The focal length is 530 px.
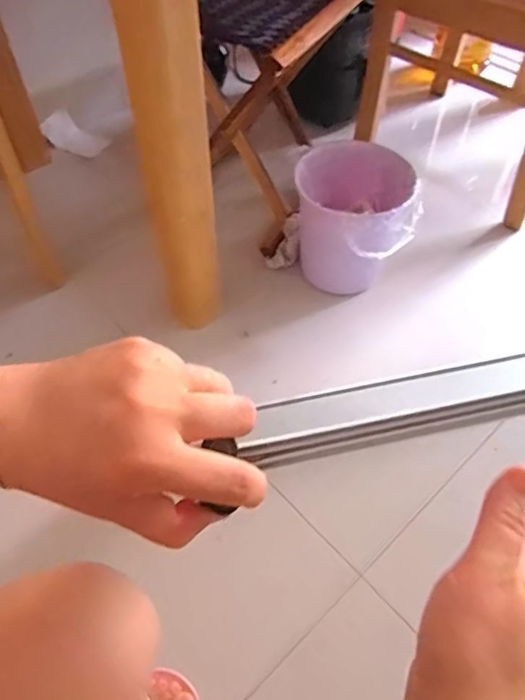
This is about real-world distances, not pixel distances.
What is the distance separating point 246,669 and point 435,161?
1.384 meters

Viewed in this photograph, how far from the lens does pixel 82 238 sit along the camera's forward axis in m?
1.219

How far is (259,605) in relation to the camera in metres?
0.739

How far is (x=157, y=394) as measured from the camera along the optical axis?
0.221 m

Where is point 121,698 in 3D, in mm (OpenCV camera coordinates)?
(-72, 177, 272)

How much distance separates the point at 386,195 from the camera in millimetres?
1026

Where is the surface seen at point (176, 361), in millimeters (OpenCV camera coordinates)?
(-39, 5, 242)

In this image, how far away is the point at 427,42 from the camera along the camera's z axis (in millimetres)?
1651

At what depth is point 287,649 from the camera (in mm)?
707

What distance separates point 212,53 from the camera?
139.8 cm

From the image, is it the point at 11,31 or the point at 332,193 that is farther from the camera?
the point at 11,31

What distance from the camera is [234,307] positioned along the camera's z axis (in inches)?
41.78

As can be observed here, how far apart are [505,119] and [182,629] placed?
1.456 meters

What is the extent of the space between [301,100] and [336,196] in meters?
0.528

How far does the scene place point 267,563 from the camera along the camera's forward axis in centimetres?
76.5

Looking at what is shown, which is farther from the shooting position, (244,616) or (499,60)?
(499,60)

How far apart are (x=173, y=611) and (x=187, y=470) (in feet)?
1.993

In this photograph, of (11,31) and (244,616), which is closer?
(244,616)

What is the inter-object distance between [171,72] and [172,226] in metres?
0.217

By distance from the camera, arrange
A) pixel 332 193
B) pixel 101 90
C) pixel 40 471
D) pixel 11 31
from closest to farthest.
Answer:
pixel 40 471
pixel 332 193
pixel 11 31
pixel 101 90

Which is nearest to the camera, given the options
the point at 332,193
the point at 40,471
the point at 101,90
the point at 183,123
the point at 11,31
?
the point at 40,471

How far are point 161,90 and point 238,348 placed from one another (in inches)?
18.35

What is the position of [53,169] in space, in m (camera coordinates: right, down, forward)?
(-0.500, -0.433, 1.281)
